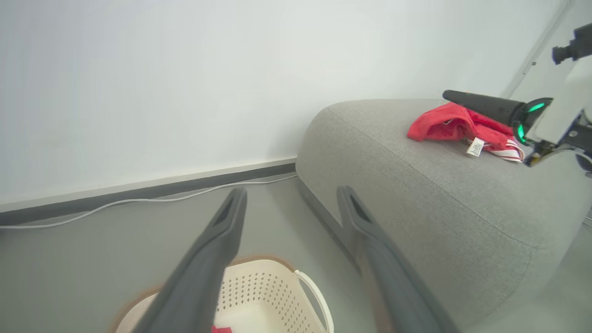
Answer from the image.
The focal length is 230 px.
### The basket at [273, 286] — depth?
Around 0.441 meters.

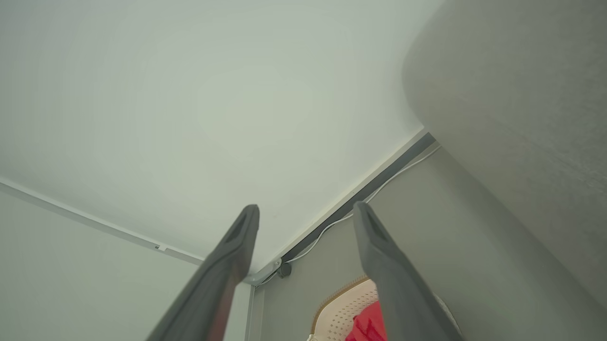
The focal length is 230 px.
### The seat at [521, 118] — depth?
Around 0.200 meters.

